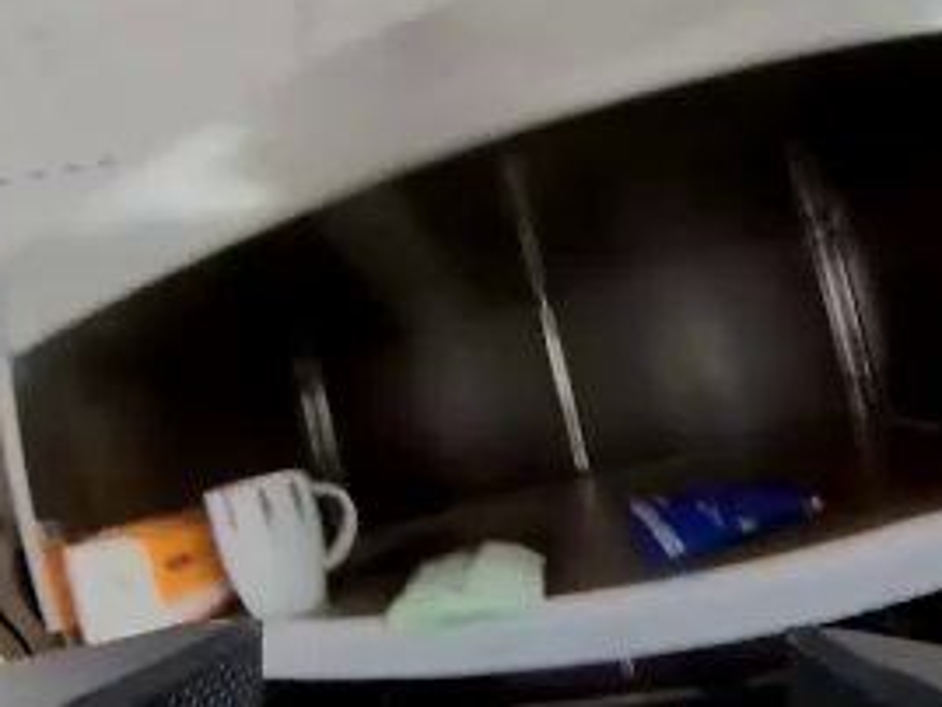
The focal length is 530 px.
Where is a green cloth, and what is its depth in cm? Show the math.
Location: (467, 586)
Endpoints: (394, 600), (545, 569)
Apparent size = √((545 − 394)² + (600 − 569)²) = 154 px
True size ≈ 9.5 cm
Distance = focal length × true size ÷ apparent size = 530 × 9.5 ÷ 154 = 32.7 cm
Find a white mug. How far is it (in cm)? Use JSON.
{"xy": [271, 533], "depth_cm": 32.7}
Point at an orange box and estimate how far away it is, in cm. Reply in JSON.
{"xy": [131, 575], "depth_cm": 30.4}
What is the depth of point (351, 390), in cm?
74.1
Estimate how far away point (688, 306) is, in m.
0.644
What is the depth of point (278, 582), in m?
0.323
